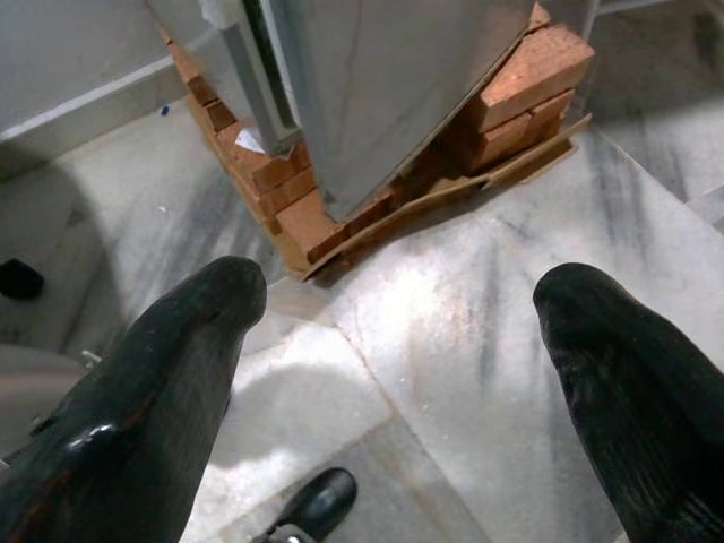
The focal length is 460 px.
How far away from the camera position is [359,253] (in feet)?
2.558

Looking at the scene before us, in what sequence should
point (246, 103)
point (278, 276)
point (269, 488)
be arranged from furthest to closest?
point (278, 276)
point (269, 488)
point (246, 103)

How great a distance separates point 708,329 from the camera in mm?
715

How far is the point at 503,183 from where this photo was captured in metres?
0.816

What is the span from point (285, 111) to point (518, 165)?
1.425 feet

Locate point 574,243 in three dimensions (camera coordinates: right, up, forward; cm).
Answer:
(36.0, 4.3, 77.5)

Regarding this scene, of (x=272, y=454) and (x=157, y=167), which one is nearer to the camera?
(x=272, y=454)

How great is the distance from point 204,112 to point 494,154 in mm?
502

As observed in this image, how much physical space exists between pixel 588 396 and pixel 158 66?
3.252 feet

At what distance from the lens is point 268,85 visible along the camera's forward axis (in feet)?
1.544

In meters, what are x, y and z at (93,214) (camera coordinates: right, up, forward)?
(-0.507, 0.103, 0.854)

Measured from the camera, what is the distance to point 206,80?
2.190 feet

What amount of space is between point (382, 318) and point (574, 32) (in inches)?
20.93

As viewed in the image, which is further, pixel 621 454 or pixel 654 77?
pixel 654 77

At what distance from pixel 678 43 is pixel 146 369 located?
117.7 cm

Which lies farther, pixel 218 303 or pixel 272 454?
pixel 272 454

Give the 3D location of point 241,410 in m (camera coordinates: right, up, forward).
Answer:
(-0.186, -0.216, 0.697)

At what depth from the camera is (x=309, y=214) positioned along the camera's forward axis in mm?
739

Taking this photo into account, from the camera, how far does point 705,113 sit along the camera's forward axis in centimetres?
85.7

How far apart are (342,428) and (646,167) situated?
703 millimetres

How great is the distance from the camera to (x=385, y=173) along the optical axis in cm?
54.6

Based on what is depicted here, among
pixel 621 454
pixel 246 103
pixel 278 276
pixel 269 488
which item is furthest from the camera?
pixel 278 276

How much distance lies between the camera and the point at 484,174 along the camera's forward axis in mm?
728
